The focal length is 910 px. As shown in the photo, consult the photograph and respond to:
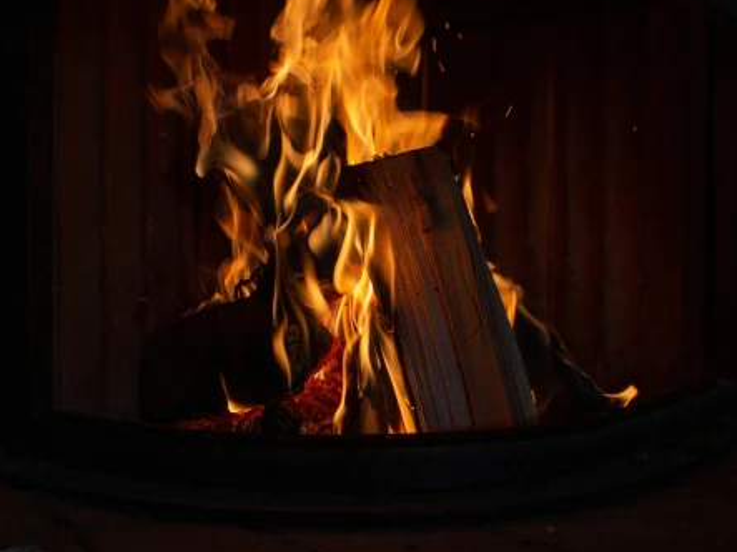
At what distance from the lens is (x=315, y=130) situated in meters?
1.32

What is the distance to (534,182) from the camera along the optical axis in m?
1.74

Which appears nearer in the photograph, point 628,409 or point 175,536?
point 175,536

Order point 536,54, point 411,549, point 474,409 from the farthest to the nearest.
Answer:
point 536,54
point 474,409
point 411,549

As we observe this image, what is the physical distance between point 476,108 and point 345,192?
0.63 meters

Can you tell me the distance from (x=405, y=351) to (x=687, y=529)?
0.38 meters

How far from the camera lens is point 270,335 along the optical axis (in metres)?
1.34

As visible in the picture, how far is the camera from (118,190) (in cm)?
141

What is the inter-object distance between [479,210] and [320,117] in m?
0.58

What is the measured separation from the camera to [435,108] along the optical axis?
1812mm

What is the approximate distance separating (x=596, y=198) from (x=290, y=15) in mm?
655

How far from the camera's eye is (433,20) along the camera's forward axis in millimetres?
1741

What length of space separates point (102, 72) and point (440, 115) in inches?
24.5

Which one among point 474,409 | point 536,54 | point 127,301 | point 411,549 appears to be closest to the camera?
point 411,549

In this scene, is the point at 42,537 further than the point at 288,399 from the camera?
No

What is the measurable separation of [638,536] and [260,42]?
1.04 m

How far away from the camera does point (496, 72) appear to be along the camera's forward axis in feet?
5.77

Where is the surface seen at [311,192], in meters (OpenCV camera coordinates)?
(-0.08, -0.12, 1.24)

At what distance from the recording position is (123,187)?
1.41 meters

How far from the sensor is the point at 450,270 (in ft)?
3.67

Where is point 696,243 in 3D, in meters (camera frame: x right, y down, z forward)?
(0.54, -0.05, 1.50)

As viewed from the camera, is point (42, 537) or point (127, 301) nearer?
point (42, 537)

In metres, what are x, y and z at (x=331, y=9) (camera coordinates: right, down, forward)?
(-0.06, -0.42, 1.41)
